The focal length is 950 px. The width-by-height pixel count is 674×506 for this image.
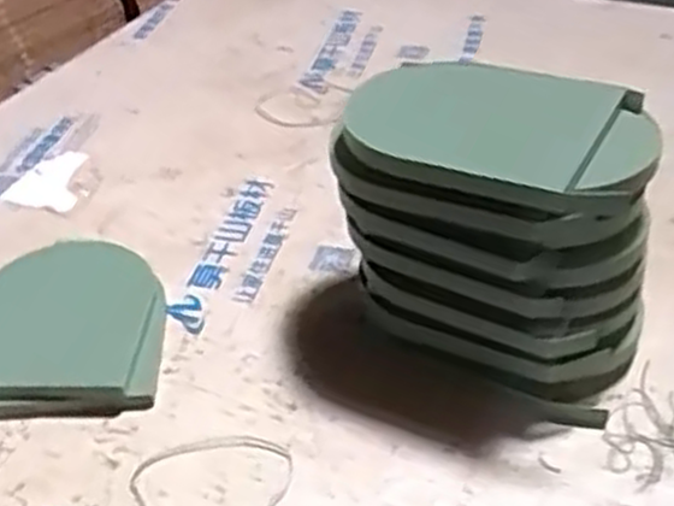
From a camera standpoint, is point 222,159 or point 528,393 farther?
point 222,159

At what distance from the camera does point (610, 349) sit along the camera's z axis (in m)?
0.663

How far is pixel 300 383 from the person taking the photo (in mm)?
706

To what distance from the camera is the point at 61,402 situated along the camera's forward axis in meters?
0.693

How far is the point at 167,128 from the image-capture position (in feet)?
3.429

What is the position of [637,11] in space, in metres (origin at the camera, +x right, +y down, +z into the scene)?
(0.356, -0.286, 1.132)

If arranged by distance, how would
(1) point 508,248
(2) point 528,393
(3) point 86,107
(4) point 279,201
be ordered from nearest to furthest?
(1) point 508,248, (2) point 528,393, (4) point 279,201, (3) point 86,107

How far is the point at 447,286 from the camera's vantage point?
65.0cm

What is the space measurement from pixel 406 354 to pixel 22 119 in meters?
0.567

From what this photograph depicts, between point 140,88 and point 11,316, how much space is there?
444 millimetres

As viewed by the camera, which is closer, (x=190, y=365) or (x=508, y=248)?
(x=508, y=248)

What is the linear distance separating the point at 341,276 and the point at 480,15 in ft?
1.572

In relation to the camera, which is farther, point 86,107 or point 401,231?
point 86,107

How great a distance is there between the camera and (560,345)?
0.637 m

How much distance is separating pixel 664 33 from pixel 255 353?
2.135 feet

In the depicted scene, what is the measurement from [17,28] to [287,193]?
0.890m

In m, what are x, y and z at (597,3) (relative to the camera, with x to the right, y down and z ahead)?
(0.313, -0.300, 1.146)

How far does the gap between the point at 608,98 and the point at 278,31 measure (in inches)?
23.60

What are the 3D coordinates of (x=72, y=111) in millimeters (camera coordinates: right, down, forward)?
(-297, -159, 1063)

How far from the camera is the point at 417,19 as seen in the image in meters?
1.144

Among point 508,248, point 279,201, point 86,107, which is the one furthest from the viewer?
point 86,107

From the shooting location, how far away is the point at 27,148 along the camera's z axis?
3.244 ft

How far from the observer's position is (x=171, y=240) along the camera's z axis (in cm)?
85.8
